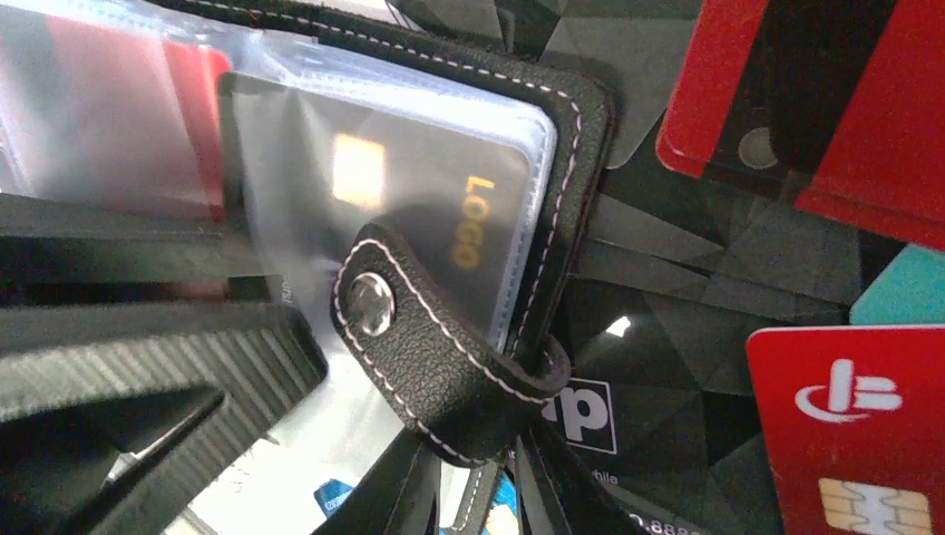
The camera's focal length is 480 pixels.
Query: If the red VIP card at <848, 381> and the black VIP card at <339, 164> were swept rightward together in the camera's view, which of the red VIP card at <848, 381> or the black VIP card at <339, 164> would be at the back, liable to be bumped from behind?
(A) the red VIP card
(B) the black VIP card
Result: B
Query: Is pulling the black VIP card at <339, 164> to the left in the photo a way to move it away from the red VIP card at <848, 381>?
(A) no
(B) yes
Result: B
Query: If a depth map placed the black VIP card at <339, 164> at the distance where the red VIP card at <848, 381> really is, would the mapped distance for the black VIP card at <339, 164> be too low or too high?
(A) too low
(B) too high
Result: A
